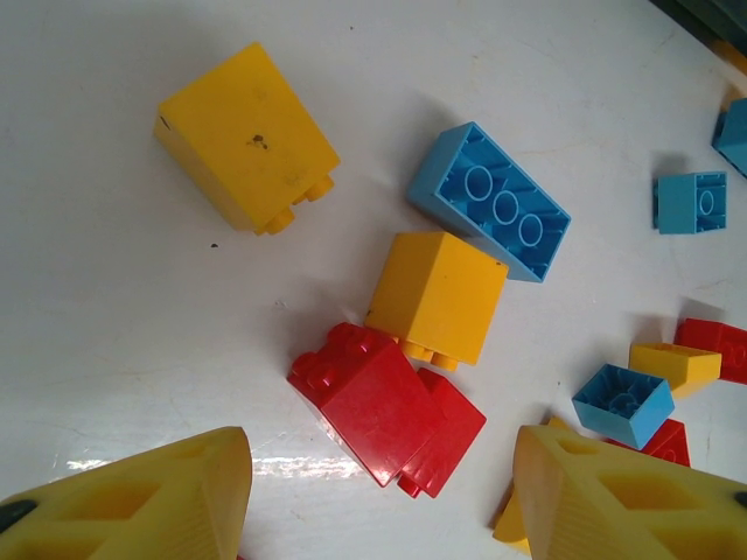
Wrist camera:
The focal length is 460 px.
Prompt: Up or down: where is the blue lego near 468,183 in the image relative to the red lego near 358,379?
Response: up

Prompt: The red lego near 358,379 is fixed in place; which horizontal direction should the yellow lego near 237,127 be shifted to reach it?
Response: right

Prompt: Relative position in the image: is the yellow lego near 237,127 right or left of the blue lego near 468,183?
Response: left

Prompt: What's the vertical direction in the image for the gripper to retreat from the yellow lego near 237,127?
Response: down

